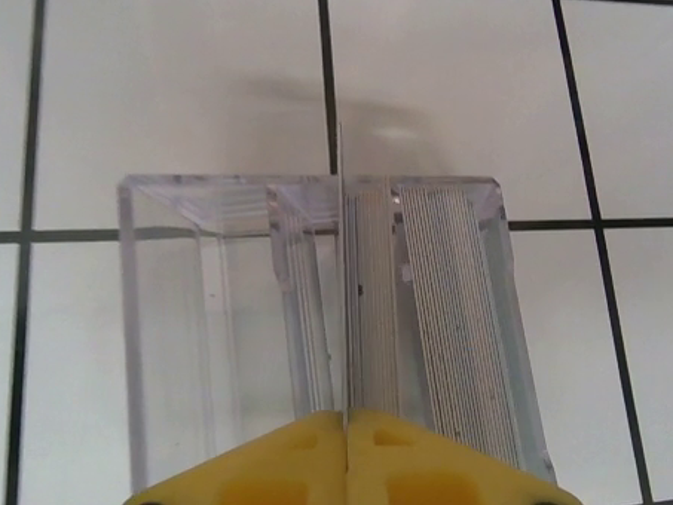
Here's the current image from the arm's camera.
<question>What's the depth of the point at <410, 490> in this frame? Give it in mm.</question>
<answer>about 72 mm</answer>
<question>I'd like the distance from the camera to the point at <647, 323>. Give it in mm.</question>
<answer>about 217 mm</answer>
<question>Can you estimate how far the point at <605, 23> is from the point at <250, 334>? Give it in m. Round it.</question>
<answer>about 0.20 m</answer>
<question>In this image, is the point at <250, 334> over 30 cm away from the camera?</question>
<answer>no</answer>
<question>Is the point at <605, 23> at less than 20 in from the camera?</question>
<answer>yes</answer>
